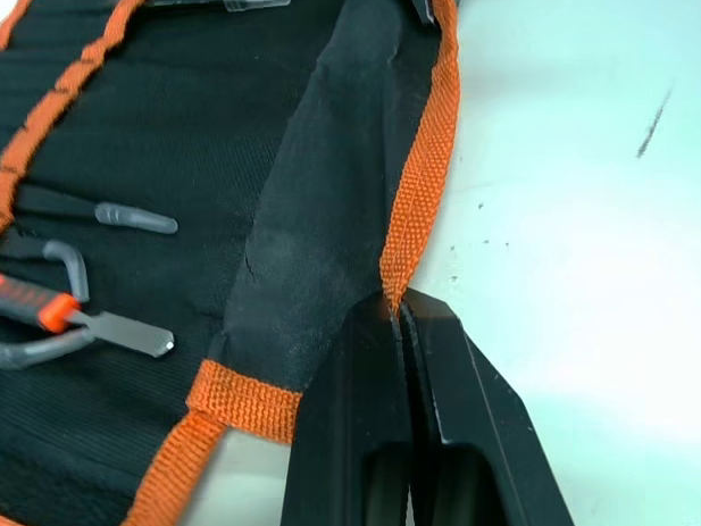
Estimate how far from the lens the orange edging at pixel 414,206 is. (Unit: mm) 104 millimeters
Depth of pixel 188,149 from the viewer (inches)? 5.1 inches
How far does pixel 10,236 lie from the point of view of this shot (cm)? 12.6 centimeters
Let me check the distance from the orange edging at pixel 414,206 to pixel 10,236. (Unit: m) 0.114 meters
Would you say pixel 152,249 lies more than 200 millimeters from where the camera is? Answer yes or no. No
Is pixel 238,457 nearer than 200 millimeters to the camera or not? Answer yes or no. Yes
